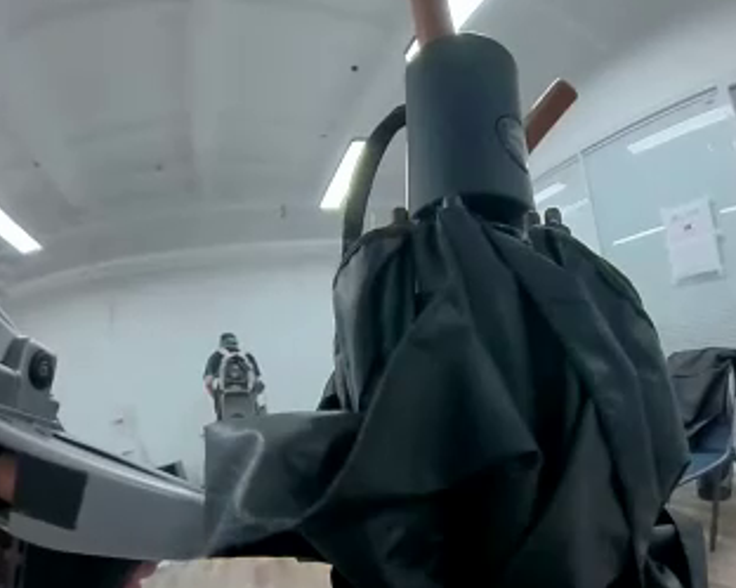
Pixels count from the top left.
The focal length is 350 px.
[INFO] pixel [730, 527]-pixel [303, 123] closer to camera: pixel [730, 527]
[INFO] pixel [626, 166] depth: 221 centimeters
[INFO] pixel [241, 225] depth value: 494 centimeters
[INFO] depth reading for pixel [230, 232]: 489 centimeters
[INFO] camera depth of pixel [654, 128]: 200 centimeters
[INFO] pixel [730, 527] / pixel [654, 128] distance: 259 centimeters
[INFO] depth at pixel [192, 468]: 421 centimeters
